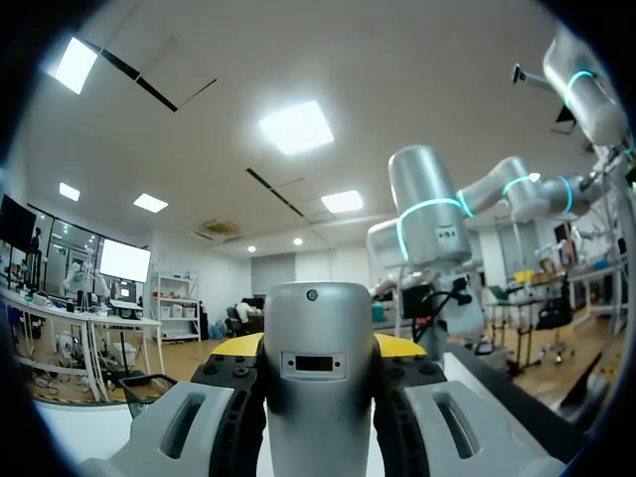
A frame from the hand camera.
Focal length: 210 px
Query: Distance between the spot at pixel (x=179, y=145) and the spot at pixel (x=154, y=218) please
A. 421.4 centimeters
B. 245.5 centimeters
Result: B
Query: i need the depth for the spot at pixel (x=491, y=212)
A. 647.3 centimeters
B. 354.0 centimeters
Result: B
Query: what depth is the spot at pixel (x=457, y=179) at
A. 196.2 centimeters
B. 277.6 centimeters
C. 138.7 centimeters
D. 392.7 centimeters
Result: B
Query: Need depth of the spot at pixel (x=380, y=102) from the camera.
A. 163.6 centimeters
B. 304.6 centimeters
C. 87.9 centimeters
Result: A
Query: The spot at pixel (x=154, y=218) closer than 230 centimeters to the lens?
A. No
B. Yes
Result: A
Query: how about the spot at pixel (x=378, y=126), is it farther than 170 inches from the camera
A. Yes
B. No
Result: B
